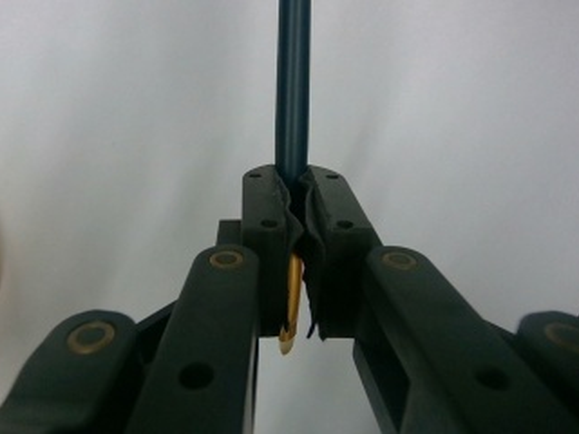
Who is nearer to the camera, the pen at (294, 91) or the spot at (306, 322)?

The pen at (294, 91)

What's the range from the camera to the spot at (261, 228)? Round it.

Approx. 8cm

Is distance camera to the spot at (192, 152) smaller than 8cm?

No

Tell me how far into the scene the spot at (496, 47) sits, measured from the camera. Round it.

Approx. 16cm

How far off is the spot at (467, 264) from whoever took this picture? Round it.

Approx. 17cm

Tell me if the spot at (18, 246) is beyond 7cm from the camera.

Yes

